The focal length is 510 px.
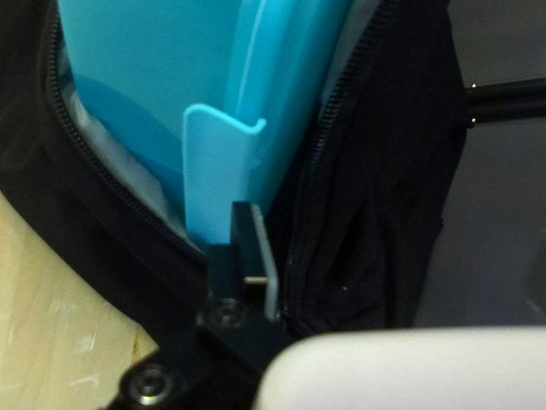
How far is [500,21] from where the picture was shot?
0.705m

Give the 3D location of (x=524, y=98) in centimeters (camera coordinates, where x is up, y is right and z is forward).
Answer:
(13.1, 30.8, 68.8)

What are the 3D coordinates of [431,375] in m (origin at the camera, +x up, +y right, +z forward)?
(-0.025, 0.022, 0.076)

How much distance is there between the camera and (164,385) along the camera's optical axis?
9.1 cm

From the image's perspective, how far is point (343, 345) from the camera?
0.080m

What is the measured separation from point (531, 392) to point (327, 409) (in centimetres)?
2.8

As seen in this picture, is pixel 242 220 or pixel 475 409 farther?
pixel 242 220

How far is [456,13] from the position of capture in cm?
73.4

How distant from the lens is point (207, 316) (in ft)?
0.335

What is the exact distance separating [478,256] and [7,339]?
59.3cm

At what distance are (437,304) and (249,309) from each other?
652mm

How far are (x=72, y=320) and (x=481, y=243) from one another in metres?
0.558

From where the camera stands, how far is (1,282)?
0.262m

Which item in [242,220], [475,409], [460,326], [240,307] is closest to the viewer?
[475,409]

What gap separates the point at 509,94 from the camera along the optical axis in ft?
2.277

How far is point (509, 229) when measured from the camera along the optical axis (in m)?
0.681

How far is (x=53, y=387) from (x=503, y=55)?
0.665 meters

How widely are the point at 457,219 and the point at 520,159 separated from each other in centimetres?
10.3

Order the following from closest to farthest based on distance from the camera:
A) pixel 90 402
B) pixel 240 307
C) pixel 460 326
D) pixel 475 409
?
pixel 475 409 → pixel 240 307 → pixel 90 402 → pixel 460 326

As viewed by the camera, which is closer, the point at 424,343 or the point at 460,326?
the point at 424,343

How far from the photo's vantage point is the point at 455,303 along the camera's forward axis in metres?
0.698

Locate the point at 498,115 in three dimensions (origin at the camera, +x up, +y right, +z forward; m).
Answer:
(0.114, 0.285, 0.704)

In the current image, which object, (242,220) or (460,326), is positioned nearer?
(242,220)
